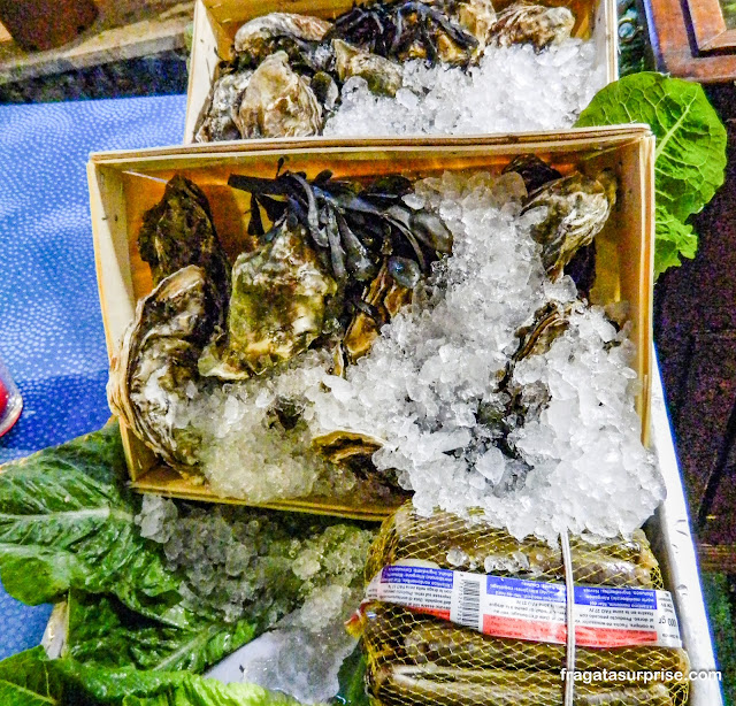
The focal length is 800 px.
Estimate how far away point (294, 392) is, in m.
0.48
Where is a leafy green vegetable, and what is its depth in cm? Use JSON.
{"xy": [673, 154], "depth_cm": 51.0}
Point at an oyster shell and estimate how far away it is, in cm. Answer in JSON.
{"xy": [165, 363], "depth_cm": 47.9}
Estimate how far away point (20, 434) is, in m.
0.63
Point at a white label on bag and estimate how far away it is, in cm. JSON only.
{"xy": [531, 606], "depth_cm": 38.3}
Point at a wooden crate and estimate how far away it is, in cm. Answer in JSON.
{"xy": [359, 158], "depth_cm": 45.2}
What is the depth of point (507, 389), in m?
0.45
